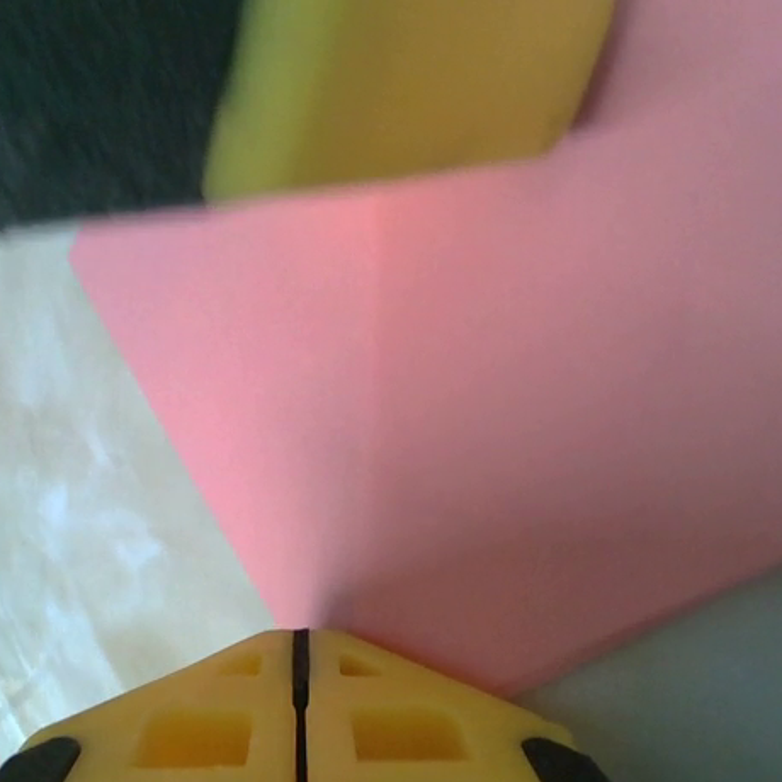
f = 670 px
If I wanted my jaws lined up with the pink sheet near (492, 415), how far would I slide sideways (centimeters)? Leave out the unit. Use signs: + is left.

-2.0

